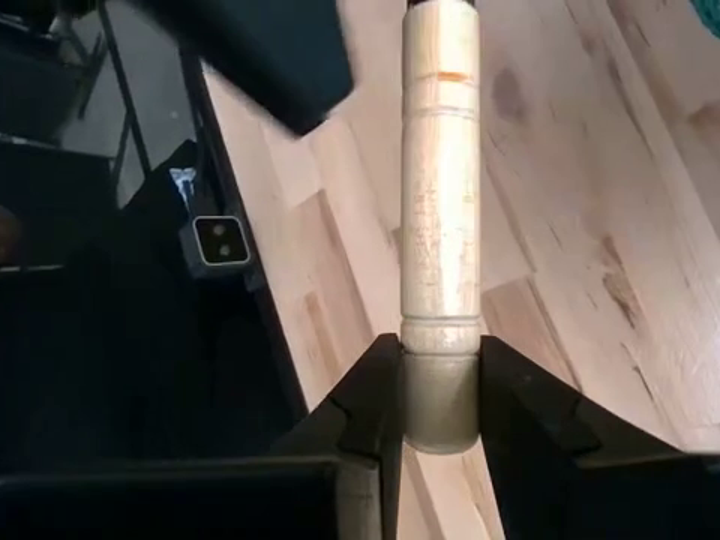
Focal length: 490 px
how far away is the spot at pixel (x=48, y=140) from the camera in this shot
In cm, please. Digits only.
267.4
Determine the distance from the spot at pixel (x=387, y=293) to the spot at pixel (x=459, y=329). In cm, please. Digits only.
24.7
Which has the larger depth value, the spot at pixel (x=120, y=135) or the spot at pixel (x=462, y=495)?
spot at pixel (x=120, y=135)
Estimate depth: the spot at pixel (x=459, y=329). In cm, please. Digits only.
9.5
